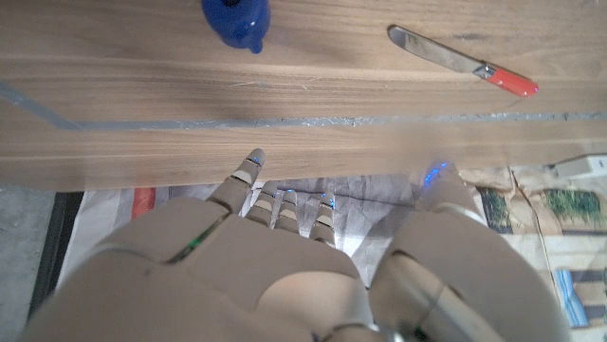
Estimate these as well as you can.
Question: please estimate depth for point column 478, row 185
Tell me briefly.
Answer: The depth is 57.9 cm.

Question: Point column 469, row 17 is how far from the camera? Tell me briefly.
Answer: Around 15.4 cm.

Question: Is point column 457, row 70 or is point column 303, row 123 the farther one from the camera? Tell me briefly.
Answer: I think point column 303, row 123.

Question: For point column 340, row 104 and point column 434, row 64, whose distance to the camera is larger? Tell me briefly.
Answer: I think point column 340, row 104.

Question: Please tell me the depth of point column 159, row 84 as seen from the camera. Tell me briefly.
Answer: It's 18.3 cm away.

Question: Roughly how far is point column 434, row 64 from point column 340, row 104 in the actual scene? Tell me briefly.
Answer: Estimated: 9.2 cm.

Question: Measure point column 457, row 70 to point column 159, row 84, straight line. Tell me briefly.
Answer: ~27.2 cm

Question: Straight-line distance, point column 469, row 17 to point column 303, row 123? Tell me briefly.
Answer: It's about 17.3 cm.

